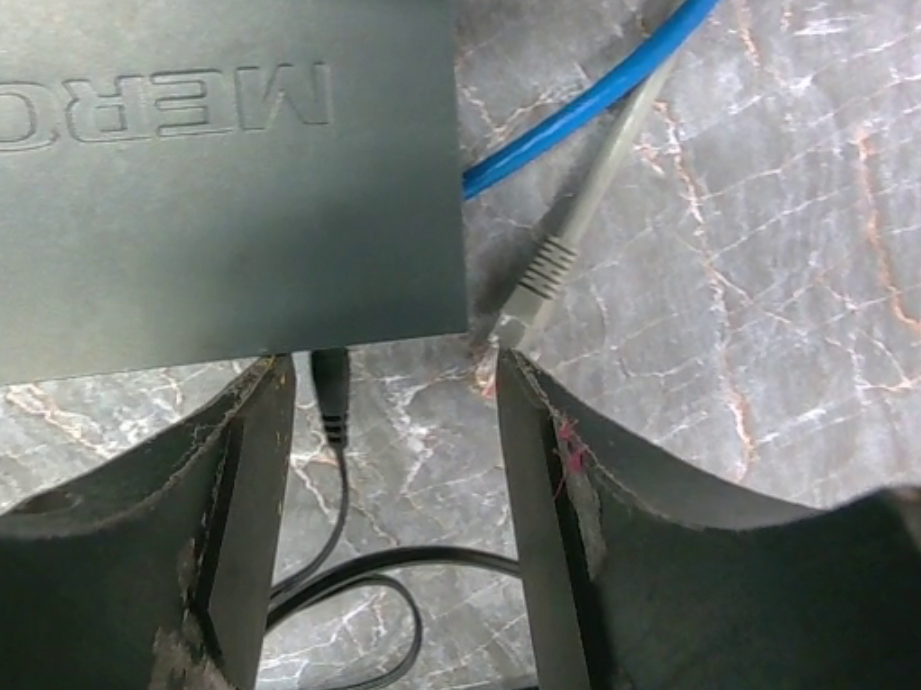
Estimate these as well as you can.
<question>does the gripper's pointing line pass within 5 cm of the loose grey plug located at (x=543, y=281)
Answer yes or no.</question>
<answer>Yes</answer>
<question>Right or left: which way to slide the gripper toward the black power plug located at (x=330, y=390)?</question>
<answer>Left</answer>
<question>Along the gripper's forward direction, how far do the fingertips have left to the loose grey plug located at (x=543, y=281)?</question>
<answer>About 0.027 m</answer>
